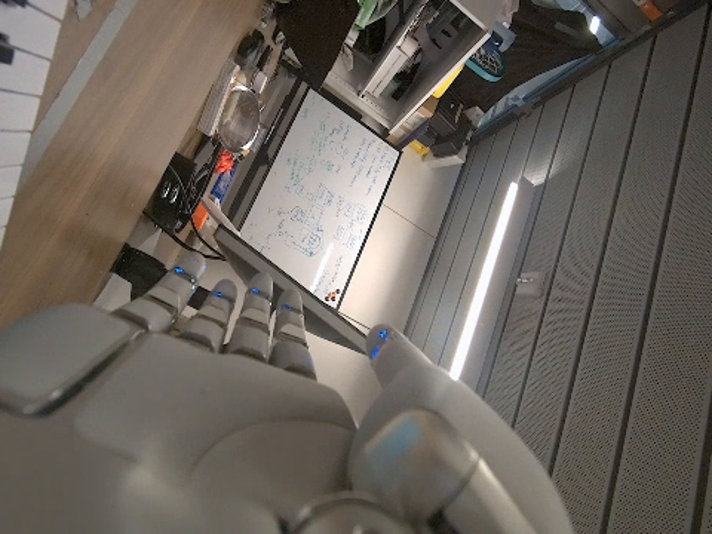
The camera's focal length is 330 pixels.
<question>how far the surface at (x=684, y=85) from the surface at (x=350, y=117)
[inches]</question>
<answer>~60.8 in</answer>
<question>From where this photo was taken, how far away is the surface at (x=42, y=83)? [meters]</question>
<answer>~0.133 m</answer>
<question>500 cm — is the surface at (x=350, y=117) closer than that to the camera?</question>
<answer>yep</answer>
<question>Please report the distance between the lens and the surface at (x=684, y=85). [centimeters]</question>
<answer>~161.8 cm</answer>
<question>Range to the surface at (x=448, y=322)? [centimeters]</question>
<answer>~220.5 cm</answer>
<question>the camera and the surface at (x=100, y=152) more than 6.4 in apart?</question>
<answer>yep</answer>
